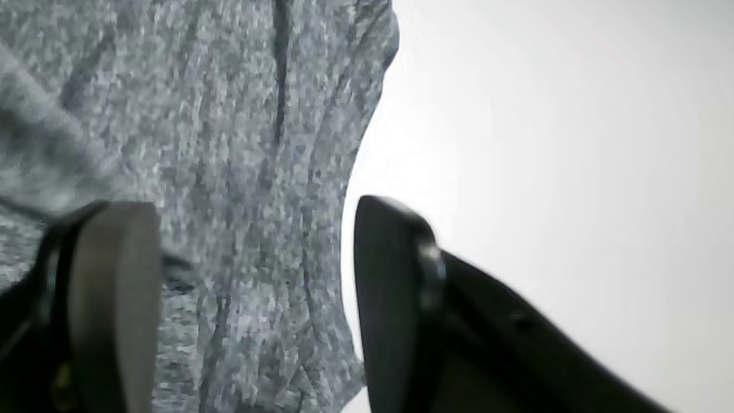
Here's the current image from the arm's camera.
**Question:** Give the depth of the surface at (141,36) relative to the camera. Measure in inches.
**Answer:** The depth is 8.5 in.

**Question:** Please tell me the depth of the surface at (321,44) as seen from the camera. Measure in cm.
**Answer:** I'd estimate 25.2 cm.

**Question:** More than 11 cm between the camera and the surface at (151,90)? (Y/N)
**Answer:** Y

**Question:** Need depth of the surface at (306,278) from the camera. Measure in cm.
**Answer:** It's roughly 21.7 cm from the lens.

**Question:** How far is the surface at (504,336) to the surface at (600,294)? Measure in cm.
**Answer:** That's roughly 22.9 cm.

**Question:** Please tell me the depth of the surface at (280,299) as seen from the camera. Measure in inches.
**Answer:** Somewhere near 8.3 in.

